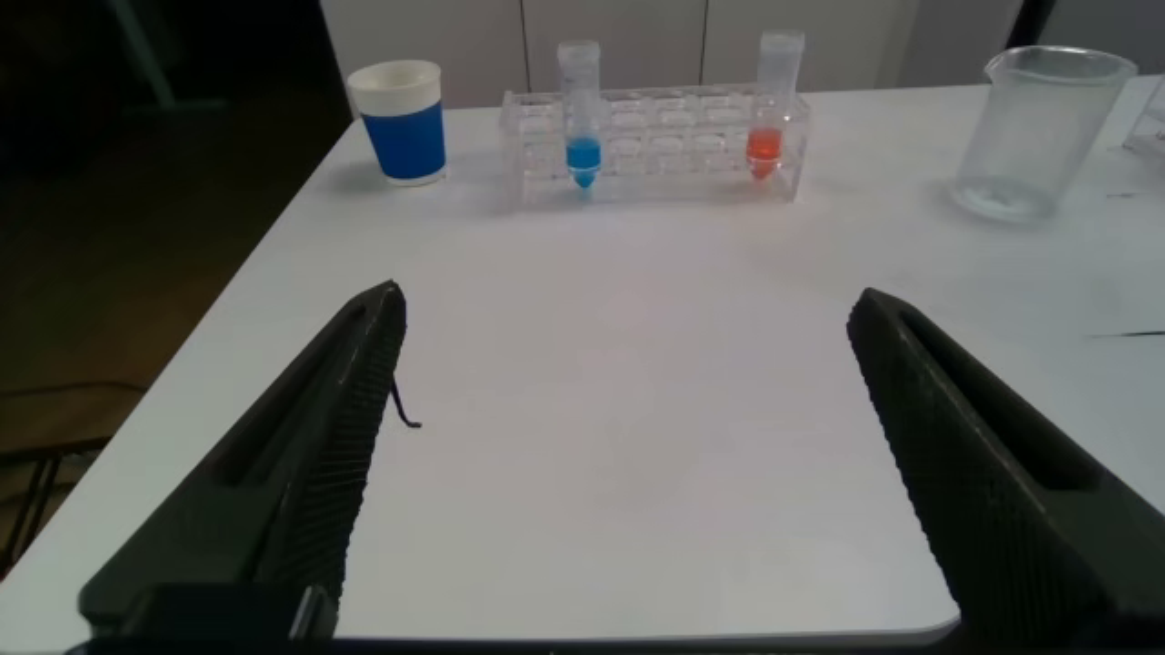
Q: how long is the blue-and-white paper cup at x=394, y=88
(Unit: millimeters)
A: 105 mm
